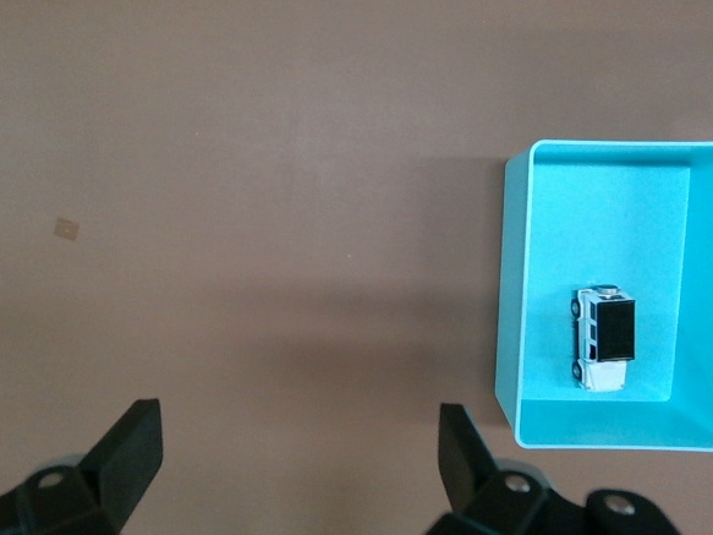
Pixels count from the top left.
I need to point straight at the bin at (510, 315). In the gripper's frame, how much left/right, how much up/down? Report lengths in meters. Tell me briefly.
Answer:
The gripper should go 0.211m right and 0.064m down.
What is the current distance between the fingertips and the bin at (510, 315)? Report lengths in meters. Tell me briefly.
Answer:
I estimate 0.422m.
